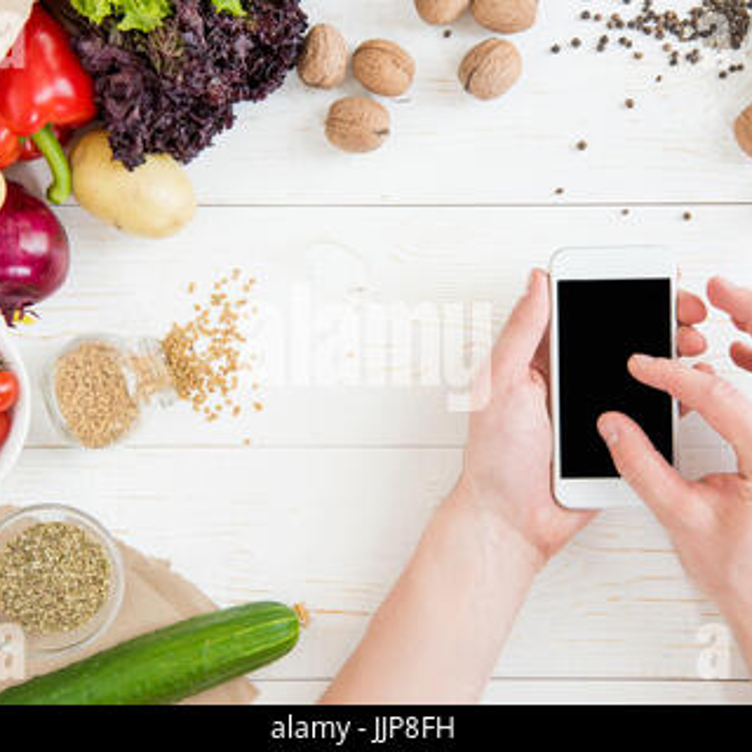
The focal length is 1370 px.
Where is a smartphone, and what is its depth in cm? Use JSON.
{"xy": [598, 363], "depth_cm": 74.9}
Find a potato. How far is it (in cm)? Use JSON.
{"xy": [132, 189], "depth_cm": 74.8}
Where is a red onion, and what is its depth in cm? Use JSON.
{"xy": [10, 257], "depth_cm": 74.1}
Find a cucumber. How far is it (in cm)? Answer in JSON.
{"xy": [168, 661], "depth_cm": 75.3}
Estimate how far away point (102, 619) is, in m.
0.769
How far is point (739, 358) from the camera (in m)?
0.777
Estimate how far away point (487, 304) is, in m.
0.798
